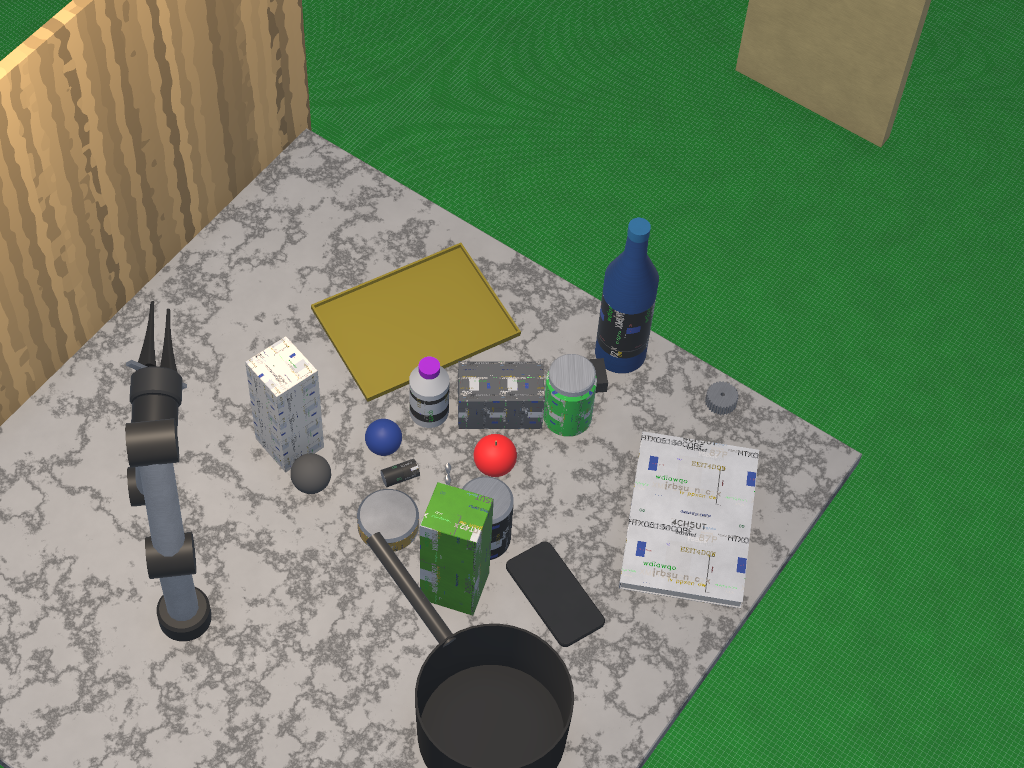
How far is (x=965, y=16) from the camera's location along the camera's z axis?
14.424 feet

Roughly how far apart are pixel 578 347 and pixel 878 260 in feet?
4.395

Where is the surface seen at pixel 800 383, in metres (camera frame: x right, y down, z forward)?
(0.571, -0.001, 3.829)

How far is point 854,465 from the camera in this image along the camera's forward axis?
276.8cm

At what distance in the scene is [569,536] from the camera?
2682mm

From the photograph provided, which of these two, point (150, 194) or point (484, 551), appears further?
point (150, 194)

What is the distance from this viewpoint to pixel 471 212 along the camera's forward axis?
4.033m

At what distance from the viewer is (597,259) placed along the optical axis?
3978 millimetres

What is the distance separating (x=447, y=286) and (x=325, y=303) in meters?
0.184

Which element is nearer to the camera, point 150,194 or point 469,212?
point 150,194

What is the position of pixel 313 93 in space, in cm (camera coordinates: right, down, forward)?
(-43.0, -63.0, 419.6)

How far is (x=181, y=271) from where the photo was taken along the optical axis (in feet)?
9.530

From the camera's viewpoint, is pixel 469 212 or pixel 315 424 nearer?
pixel 315 424

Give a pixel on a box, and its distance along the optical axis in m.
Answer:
(500, 395), 2.715 m

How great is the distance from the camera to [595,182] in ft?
13.417

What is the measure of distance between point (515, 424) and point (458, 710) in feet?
1.455

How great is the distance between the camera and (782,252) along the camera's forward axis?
400.6 cm

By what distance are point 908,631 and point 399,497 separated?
1275 mm
